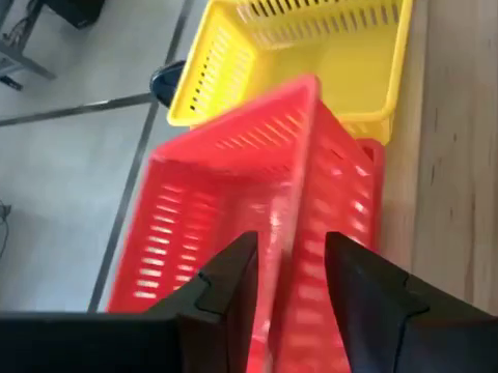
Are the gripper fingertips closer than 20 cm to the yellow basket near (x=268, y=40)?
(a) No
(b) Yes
a
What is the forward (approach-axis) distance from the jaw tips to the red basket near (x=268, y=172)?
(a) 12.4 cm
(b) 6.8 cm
a
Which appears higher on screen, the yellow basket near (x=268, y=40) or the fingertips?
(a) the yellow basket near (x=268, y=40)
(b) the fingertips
a
